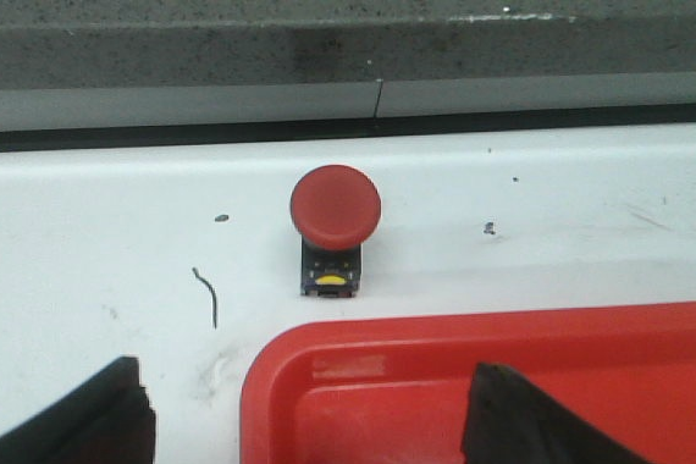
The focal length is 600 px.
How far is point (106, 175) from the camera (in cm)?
33.7
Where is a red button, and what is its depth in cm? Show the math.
Pixel: (335, 200)
Edge pixels: (291, 207), (380, 207)
Size in pixels = 380 - 291 = 89 px
Real size ≈ 3.7 cm
Distance = focal length · real size / size in pixels = 600 · 3.7 / 89 = 24.9 cm
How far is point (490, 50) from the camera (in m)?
0.283
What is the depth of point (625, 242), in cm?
32.8
